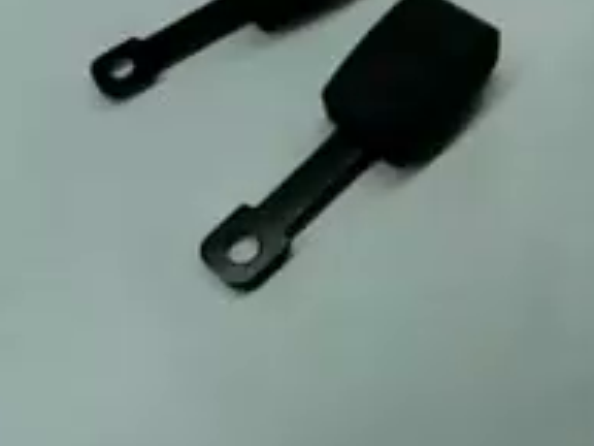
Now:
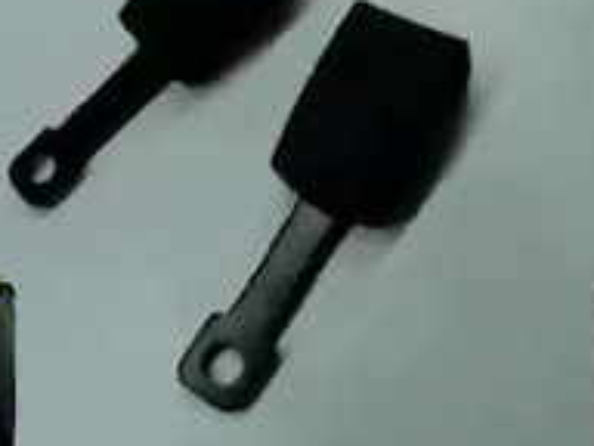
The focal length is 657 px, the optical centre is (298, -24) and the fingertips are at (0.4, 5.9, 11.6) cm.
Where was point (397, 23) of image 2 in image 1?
[447, 7]
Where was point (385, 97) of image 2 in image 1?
[426, 59]
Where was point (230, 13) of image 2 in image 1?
out of view
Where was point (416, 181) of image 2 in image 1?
[438, 134]
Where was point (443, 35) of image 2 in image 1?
[482, 23]
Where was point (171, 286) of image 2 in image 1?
[212, 179]
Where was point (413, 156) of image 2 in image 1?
[439, 114]
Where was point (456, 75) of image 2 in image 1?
[486, 58]
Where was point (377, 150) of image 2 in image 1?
[410, 104]
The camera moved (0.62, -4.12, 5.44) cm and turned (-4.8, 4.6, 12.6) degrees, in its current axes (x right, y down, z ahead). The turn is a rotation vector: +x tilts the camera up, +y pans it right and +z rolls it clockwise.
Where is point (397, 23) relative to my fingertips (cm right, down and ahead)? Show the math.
In image 1: (447, 7)
Lens distortion: small
Without the rotation = (447, 7) rotated by (4.8, -4.6, -12.6) degrees = (390, -75)
Shift in y = -75 − 23 = -98 px
Pixels from centre = -75 − (-24) = -51 px
Depth = (focal length × move down − pixels from centre × move ahead) ÷ shift = (657 × (-4.12) − (-51) × 5.44) ÷ (-98) = (-2706.84 − (-277.44)) ÷ (-98) = -2429.4 ÷ (-98) = 24.8 cm
Right of the camera = (x − centre x) × depth ÷ focal length = (397 − 298) × 24.8 ÷ 657 = 3.7 cm
Down from the camera = (y − centre y) × depth ÷ focal length = (23 − (-24)) × 24.8 ÷ 657 = 1.8 cm
From the fingertips = (right, down, depth) − fingertips = (3.7, 1.8, 24.8) − (0.4, 5.9, 11.6) = (3.3, -4.1, 13.2) cm
Between the fingers? no
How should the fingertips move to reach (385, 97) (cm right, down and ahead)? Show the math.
In image 1: (426, 59)
Lens distortion: small
Without the rotation = (426, 59) rotated by (4.8, -4.6, -12.6) degrees = (381, -20)
Shift in y = -20 − 97 = -117 px
Pixels from centre = -20 − (-24) = 4 px
Depth = (focal length × move down − pixels from centre × move ahead) ÷ shift = (657 × (-4.12) − 4 × 5.44) ÷ (-117) = (-2706.84 − 21.76) ÷ (-117) = -2728.6 ÷ (-117) = 23.3 cm
Right of the camera = (x − centre x) × depth ÷ focal length = (385 − 298) × 23.3 ÷ 657 = 3.1 cm
Down from the camera = (y − centre y) × depth ÷ focal length = (97 − (-24)) × 23.3 ÷ 657 = 4.3 cm
From the fingertips = (right, down, depth) − fingertips = (3.1, 4.3, 23.3) − (0.4, 5.9, 11.6) = (2.7, -1.6, 11.7) cm
Between the fingers? no
